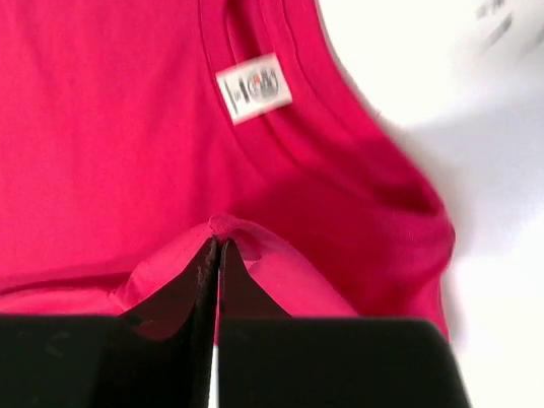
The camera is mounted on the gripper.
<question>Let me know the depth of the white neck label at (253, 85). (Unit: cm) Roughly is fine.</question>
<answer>22 centimeters</answer>
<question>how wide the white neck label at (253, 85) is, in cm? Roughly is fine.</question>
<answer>4 centimeters</answer>
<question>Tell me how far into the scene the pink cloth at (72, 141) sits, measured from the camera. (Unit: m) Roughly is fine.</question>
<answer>0.29 meters</answer>
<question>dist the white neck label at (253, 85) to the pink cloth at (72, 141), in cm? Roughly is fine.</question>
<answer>15 centimeters</answer>
